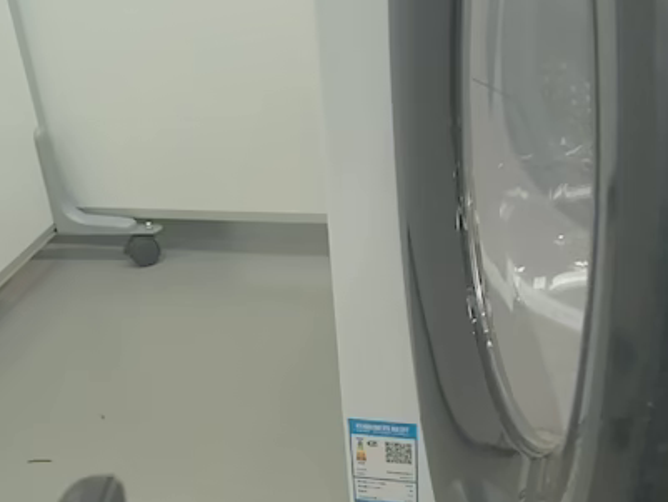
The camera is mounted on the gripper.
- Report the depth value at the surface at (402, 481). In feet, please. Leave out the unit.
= 2.4
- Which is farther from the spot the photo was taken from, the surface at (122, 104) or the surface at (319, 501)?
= surface at (122, 104)
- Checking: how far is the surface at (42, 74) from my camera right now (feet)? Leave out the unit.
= 4.4
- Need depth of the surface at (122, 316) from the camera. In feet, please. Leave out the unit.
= 3.8
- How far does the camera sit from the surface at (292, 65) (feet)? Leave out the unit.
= 4.0
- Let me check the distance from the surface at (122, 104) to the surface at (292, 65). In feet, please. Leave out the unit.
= 0.9
